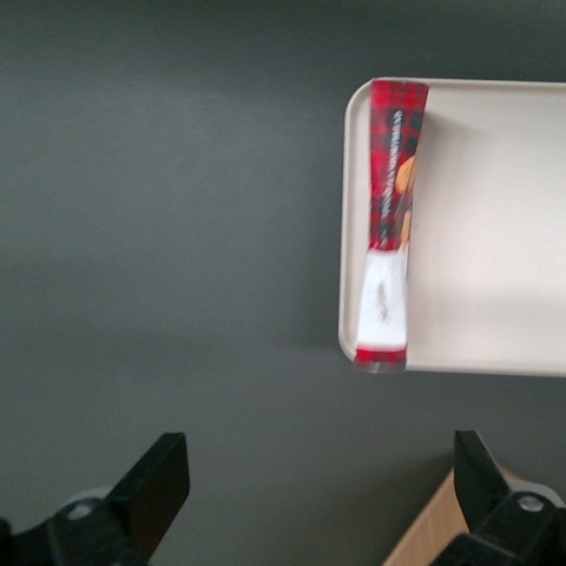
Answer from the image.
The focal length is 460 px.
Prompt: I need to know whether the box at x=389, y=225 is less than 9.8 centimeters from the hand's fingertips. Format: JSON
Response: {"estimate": false}

